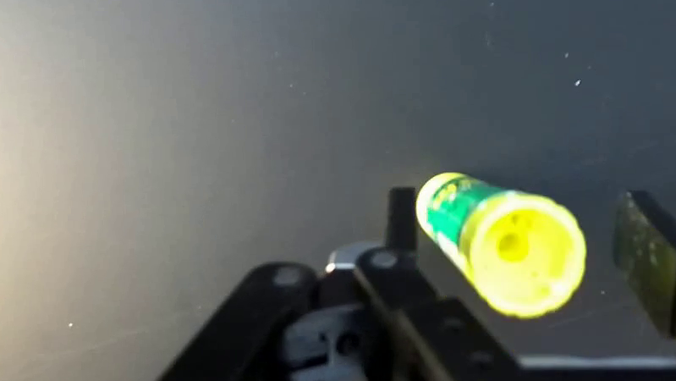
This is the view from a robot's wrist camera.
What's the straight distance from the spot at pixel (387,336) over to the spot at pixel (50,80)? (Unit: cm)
21.0

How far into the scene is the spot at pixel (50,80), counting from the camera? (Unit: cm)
26.2

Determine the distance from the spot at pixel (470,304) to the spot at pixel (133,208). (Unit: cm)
14.9

